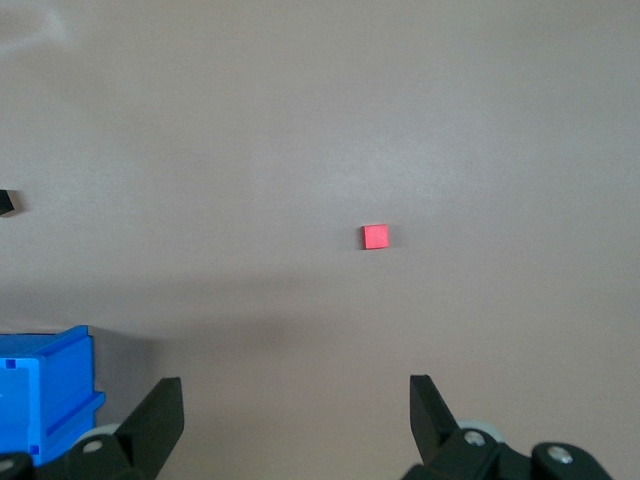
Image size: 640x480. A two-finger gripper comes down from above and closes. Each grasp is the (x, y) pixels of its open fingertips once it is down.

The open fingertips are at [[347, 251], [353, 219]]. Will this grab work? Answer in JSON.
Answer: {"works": false, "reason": "misses"}

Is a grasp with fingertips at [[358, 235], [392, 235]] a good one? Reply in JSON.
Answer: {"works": true}

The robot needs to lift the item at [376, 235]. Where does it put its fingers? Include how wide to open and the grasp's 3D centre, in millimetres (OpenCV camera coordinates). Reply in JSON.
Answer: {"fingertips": [[358, 236], [392, 236]], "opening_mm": 56, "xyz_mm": [86, -9, 629]}

